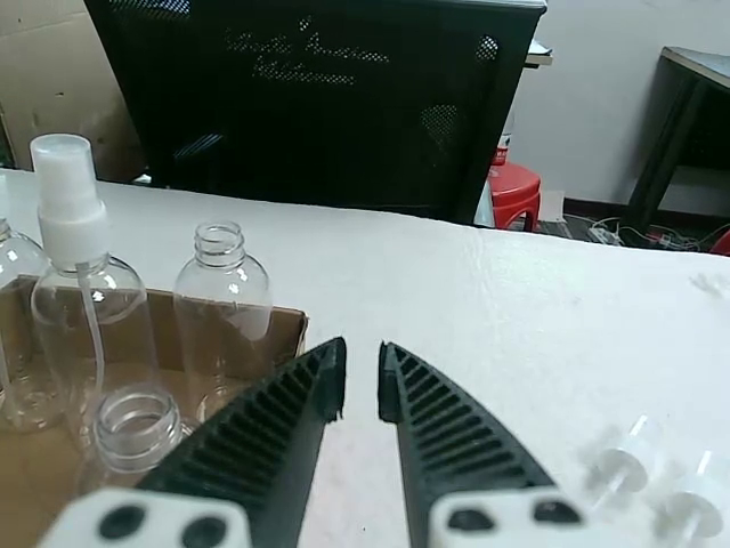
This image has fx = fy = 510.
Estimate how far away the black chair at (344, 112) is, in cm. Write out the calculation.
Physical size ≈ 45.7 cm
Edges: (129, 112), (508, 112)
Apparent size = 508 - 129 = 379 px
Distance from the camera = focal length × physical size / apparent size = 510 × 45.7 / 379 = 61.5 cm
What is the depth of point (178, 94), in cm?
61.4
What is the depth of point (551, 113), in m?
2.202
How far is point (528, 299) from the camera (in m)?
0.419
